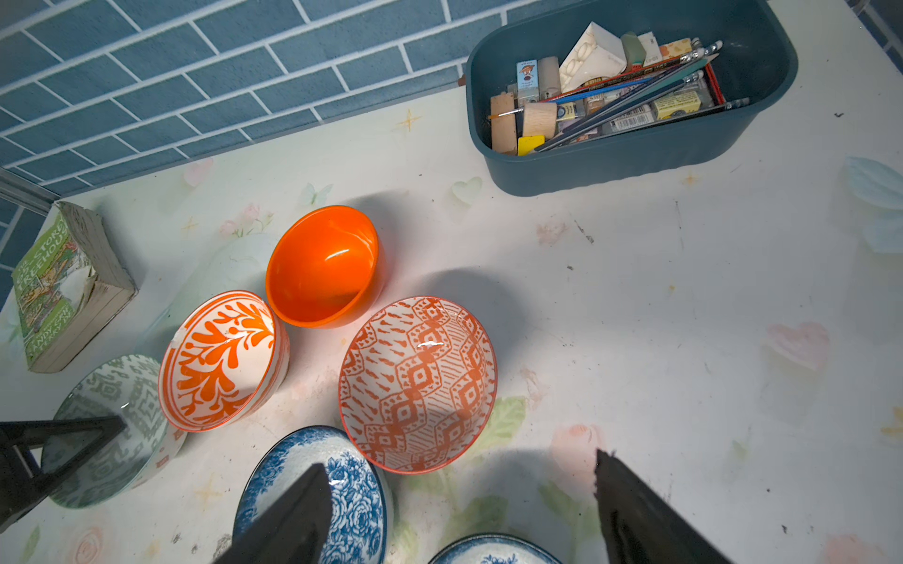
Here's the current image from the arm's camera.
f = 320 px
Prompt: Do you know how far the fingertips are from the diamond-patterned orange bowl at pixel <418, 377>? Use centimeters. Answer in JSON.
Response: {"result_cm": 18.4}

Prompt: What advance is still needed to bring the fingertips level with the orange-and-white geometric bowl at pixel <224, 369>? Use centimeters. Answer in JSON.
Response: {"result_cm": 17.8}

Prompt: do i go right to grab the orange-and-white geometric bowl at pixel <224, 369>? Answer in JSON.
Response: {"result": false}

